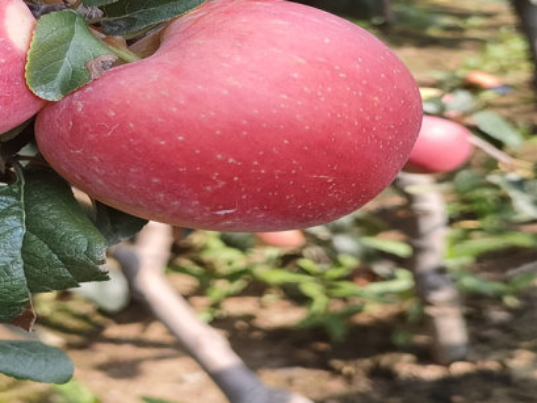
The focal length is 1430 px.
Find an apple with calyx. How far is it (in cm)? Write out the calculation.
Pixel: (240, 121)
Endpoints: (38, 145), (419, 100)
Span in pixels = √((419 - 38)² + (145 - 100)²) = 384 px
True span ≈ 8.2 cm
Distance = focal length × true span / span in pixels = 1430 × 8.2 / 384 = 30.5 cm
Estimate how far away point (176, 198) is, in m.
0.304
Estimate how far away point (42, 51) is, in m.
0.307
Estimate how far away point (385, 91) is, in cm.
31.9
